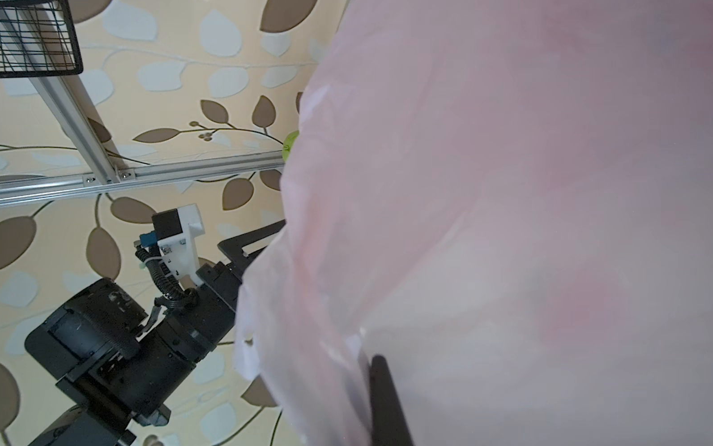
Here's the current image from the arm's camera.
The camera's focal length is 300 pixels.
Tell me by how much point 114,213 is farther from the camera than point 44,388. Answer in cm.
11.5
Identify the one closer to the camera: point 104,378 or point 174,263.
point 104,378
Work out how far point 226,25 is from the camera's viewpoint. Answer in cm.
45.6
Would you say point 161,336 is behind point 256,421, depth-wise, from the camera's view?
No
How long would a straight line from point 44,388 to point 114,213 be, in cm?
31.0
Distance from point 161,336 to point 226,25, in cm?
41.7
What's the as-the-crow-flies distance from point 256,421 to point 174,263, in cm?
47.7
